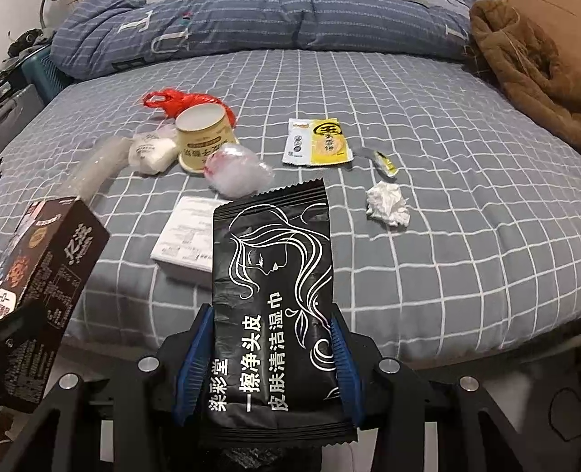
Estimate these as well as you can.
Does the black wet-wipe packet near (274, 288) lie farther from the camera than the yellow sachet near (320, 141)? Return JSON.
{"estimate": false}

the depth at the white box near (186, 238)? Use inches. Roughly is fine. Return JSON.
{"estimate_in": 9}

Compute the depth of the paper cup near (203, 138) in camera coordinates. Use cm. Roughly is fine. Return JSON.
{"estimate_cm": 31}

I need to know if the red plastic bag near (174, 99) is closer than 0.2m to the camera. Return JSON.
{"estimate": false}

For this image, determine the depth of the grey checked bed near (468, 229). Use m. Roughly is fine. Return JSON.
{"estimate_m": 0.28}

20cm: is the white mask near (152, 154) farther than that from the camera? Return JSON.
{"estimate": true}

